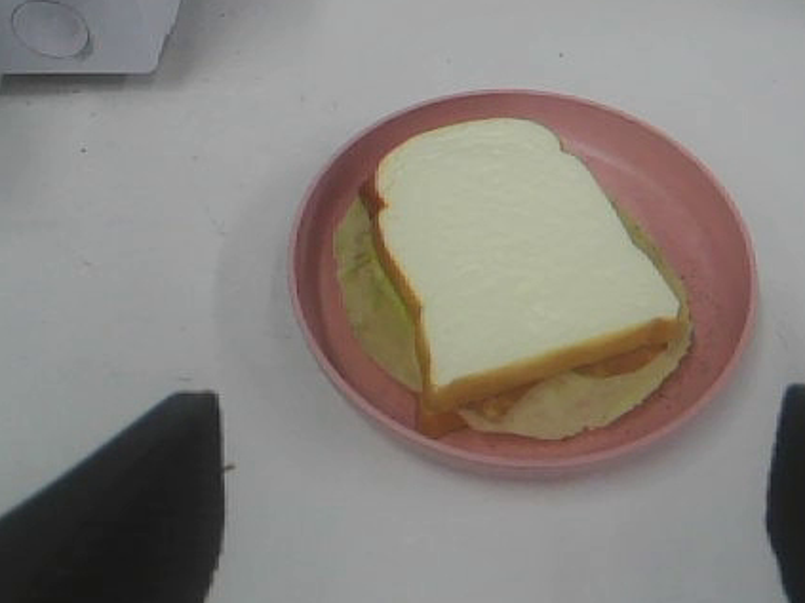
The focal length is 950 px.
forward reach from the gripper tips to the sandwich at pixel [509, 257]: 10.1 inches
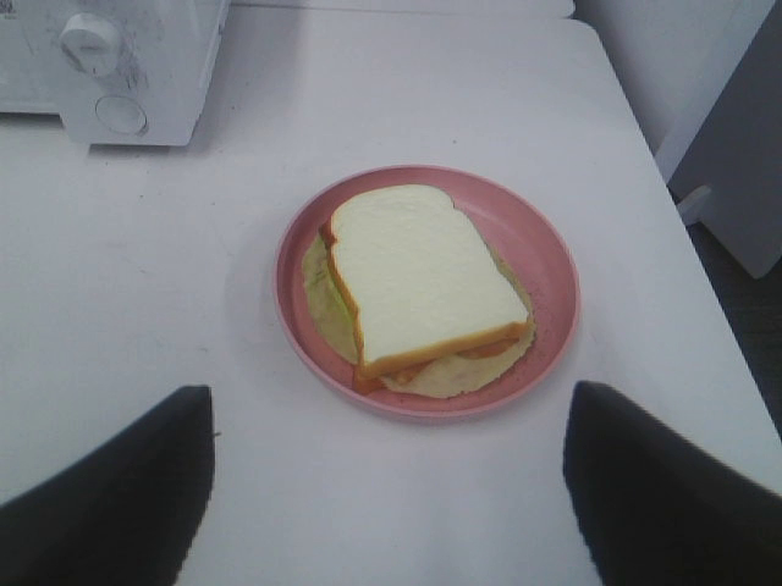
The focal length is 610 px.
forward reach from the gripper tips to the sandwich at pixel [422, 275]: 10.1 inches
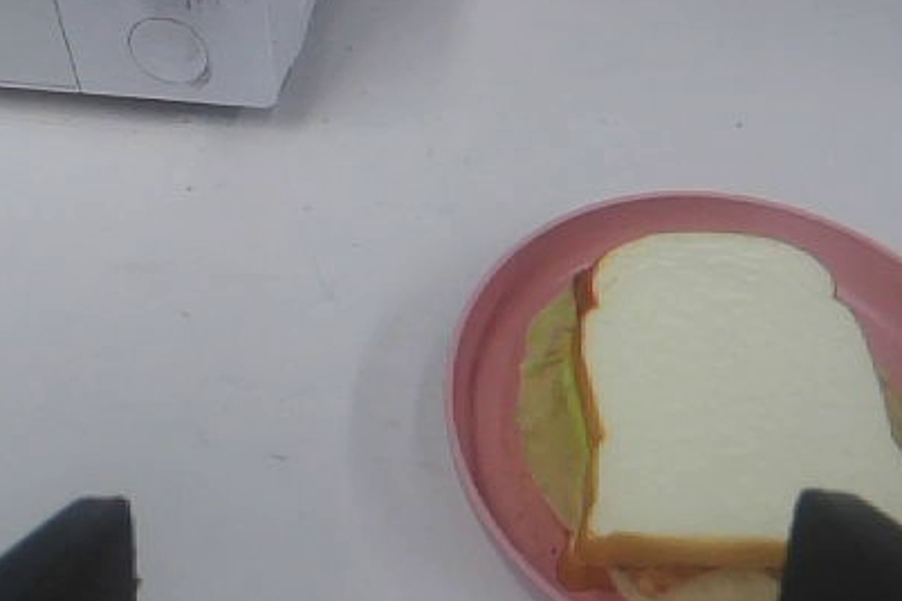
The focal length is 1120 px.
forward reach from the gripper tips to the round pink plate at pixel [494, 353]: 11.5 inches
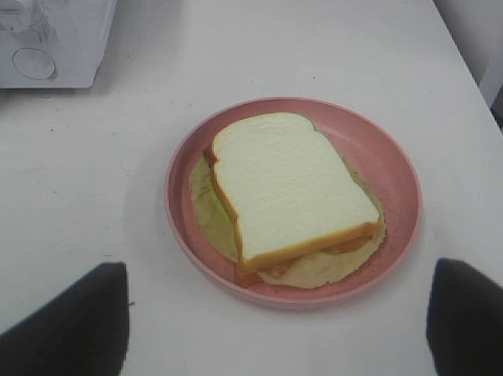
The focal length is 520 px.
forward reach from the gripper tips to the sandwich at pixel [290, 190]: 10.1 inches
